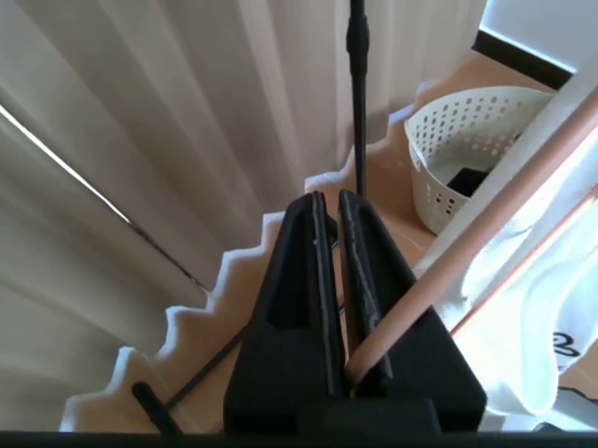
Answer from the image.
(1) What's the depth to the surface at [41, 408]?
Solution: 1.093 m
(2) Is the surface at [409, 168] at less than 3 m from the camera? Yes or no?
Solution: Yes
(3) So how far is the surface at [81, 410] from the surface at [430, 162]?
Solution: 1.325 m
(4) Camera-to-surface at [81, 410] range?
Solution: 1.195 m
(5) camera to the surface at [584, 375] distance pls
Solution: 1.034 m
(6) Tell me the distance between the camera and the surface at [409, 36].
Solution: 1.208 m
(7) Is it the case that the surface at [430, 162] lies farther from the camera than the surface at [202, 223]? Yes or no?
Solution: Yes
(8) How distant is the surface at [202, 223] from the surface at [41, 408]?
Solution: 0.664 m
